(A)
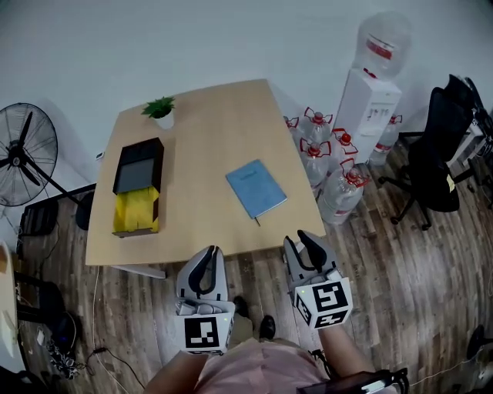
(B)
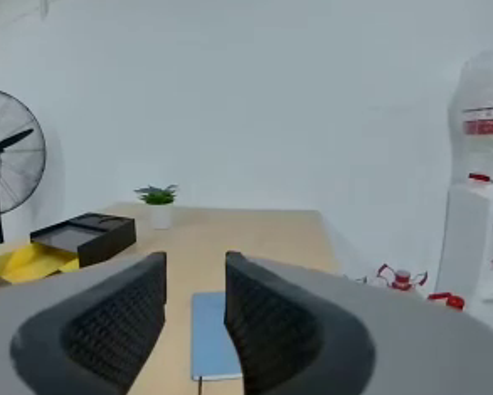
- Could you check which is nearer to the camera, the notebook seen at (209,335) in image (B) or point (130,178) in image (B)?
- the notebook seen at (209,335) in image (B)
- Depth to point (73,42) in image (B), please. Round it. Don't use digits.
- one hundred ten centimetres
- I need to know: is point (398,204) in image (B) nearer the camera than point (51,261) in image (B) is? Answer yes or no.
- no
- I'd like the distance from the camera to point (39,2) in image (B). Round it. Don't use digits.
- one hundred five centimetres
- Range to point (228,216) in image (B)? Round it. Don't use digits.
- one hundred seven centimetres
